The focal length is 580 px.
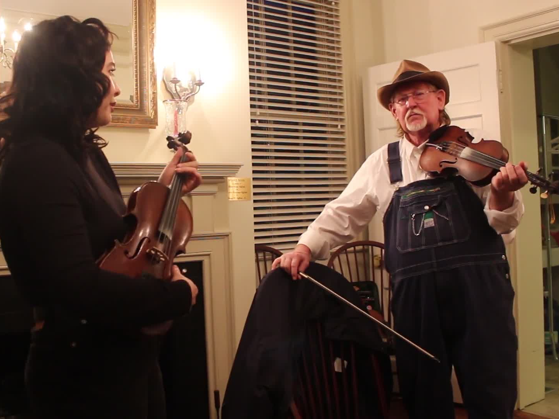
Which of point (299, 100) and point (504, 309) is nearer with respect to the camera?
point (504, 309)

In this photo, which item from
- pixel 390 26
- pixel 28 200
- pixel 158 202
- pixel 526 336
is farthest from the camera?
pixel 390 26

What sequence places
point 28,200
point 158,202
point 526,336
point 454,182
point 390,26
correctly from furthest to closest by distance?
point 390,26 → point 526,336 → point 454,182 → point 158,202 → point 28,200

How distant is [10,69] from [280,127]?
1643 millimetres

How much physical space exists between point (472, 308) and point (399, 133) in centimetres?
74

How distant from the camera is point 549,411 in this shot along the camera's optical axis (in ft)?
10.7

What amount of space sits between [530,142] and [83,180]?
9.47ft

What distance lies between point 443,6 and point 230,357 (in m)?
2.45

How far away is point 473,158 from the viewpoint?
1.83 metres

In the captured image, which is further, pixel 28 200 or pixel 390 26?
pixel 390 26

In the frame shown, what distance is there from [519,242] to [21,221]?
2.87 m

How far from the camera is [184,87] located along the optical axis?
273 cm

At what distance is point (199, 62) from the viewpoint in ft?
9.17

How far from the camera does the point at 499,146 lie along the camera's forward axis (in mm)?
1897

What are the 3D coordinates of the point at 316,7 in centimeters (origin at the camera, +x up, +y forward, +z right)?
(133, 384, 24)

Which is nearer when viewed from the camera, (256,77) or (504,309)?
(504,309)

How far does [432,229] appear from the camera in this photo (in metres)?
1.84

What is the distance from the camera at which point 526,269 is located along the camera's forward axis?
10.7 ft

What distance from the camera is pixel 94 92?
110 centimetres

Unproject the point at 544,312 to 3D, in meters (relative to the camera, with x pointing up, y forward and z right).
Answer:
(-0.84, 4.85, 2.17)

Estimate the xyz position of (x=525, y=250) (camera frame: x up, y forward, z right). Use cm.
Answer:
(-23, 325, 135)

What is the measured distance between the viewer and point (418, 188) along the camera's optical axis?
1905 millimetres

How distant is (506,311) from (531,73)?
2.04 m
